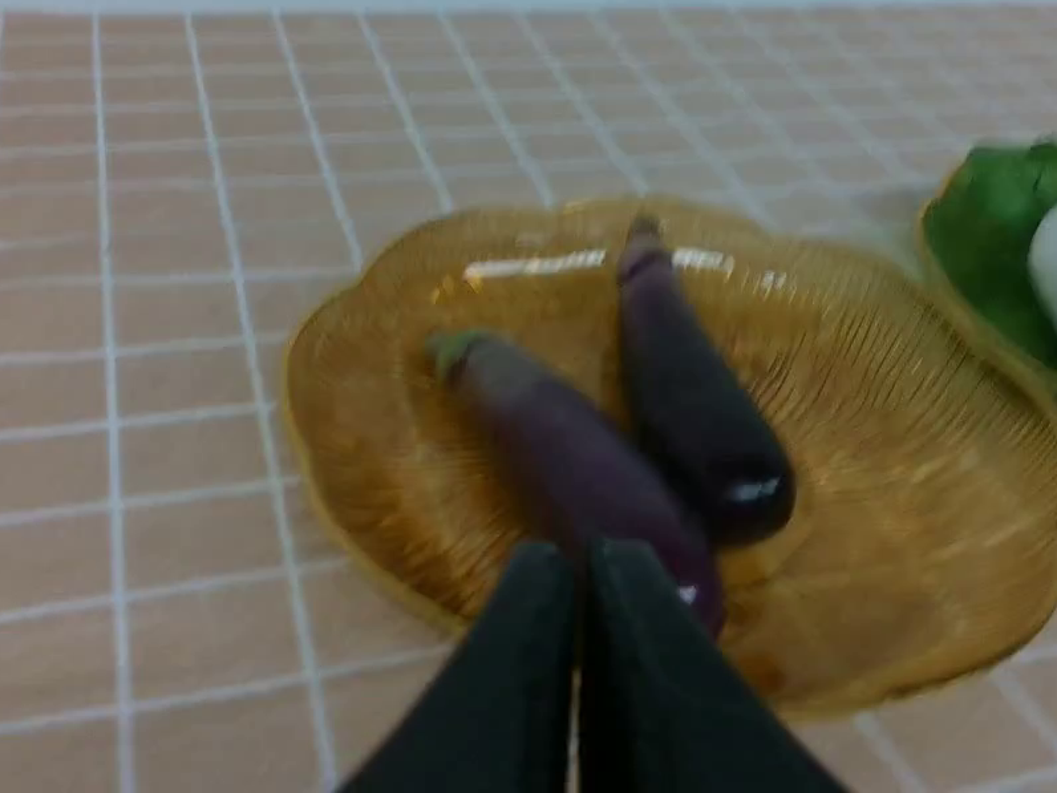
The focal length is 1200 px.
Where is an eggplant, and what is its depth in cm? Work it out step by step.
Location: (590, 492)
Endpoints: (532, 524), (626, 438)
Size in the image = √((626 − 532)² + (524 − 438)²) = 127 px
Actual size ≈ 3.7 cm
Depth = focal length × actual size / size in the image = 1200 × 3.7 / 127 = 35.0 cm
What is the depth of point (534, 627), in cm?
9.6
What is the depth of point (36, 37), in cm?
59.7
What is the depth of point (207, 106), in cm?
56.3
